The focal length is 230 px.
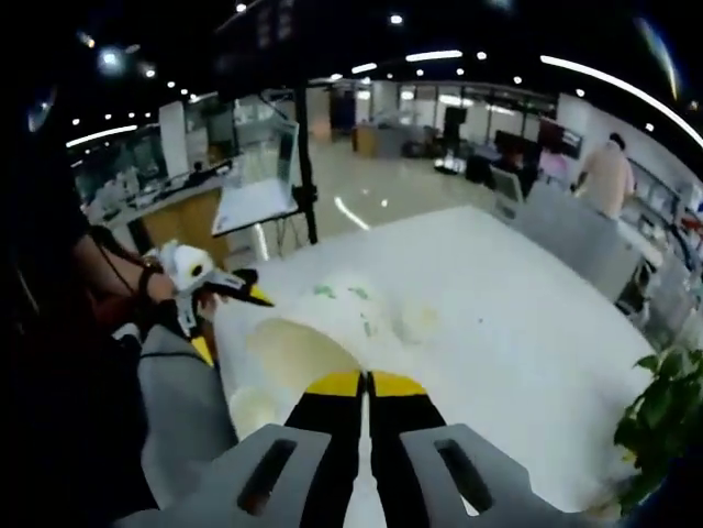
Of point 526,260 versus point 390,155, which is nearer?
point 526,260

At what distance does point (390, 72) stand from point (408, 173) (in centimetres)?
294.8

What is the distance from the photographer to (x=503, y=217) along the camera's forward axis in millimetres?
1893

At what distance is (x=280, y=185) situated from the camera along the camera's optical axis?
730mm

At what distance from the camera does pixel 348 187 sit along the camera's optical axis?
3.489 m

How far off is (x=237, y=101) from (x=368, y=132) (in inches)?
129.10

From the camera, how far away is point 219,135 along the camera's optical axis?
4.091 meters

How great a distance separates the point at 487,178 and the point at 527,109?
201.0 cm

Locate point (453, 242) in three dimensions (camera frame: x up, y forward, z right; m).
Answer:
(0.089, 0.789, 0.322)

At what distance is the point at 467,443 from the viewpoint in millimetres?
48

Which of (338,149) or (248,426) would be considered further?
(338,149)

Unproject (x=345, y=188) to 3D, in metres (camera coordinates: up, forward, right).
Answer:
(1.218, 3.456, -0.270)

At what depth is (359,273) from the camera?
64.9 centimetres

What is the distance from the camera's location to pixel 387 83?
432.5cm

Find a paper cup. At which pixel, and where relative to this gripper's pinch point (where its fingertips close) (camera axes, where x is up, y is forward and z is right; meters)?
(319, 330), offset (0.026, -0.023, -0.032)

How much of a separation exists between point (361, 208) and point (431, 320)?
2613 millimetres

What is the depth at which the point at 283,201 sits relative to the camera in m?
0.666

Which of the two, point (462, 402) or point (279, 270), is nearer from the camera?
point (462, 402)
